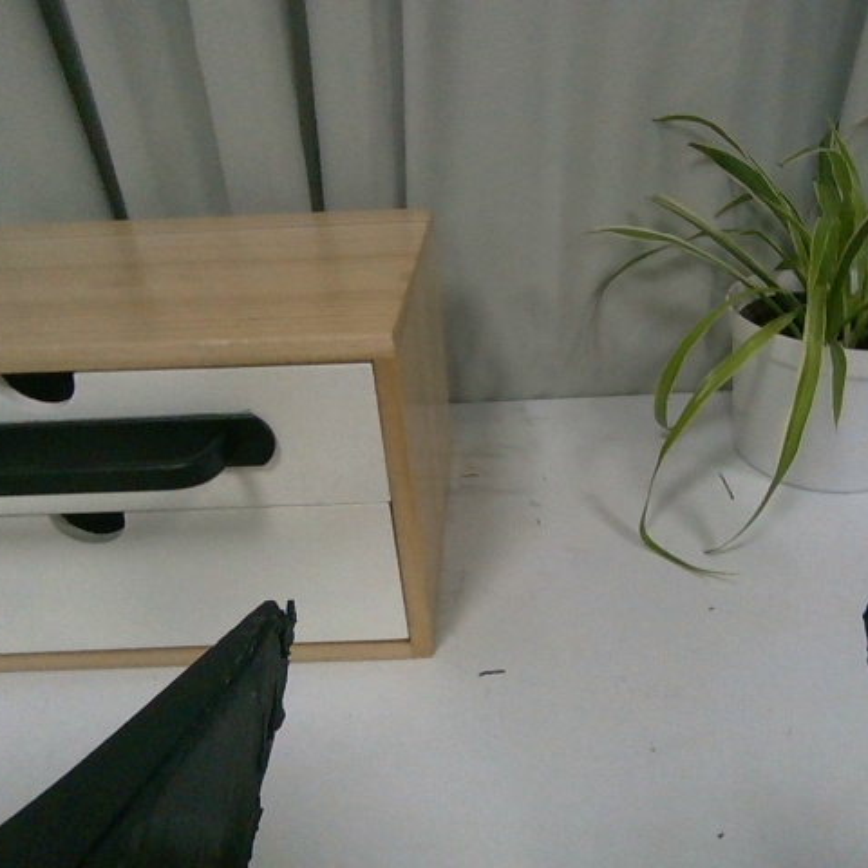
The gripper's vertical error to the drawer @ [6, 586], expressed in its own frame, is 20.0 cm down.
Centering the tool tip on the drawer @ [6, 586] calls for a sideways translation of 28.2 cm left.
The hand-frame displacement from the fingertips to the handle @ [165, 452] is 15.9 cm left, 9.8 cm down and 20.5 cm forward.
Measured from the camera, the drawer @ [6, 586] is 40.0 cm away.
